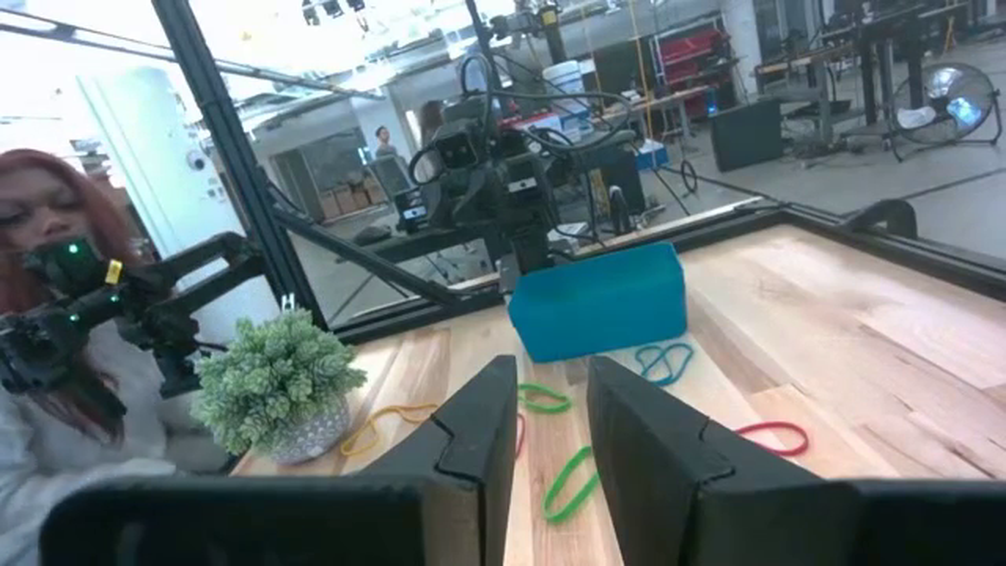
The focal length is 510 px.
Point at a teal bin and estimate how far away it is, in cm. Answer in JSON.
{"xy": [594, 305], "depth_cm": 51.1}
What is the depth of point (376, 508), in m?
0.04
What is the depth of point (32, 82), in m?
2.91
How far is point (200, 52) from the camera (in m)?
0.66
